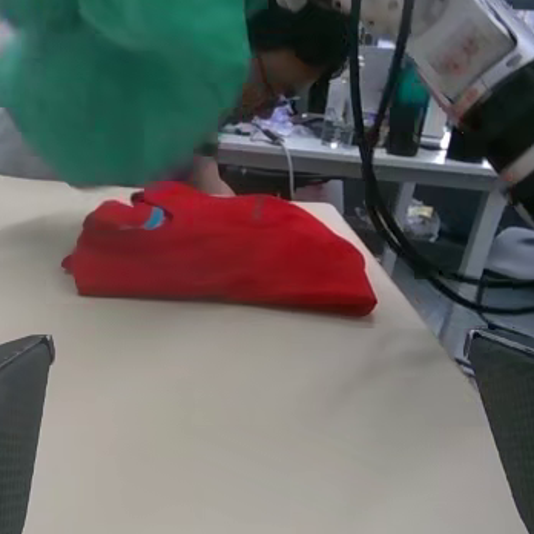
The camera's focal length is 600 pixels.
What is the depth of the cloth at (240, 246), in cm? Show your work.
True span ≈ 21.2 cm
Opposite edges: (81, 235), (362, 256)
Span in the image = √((362 - 81)² + (256 - 235)²) = 282 px
Distance = focal length × true span / span in the image = 600 × 21.2 / 282 = 45.1 cm
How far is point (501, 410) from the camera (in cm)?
9.1
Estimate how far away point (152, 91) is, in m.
0.336
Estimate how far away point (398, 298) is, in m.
0.475
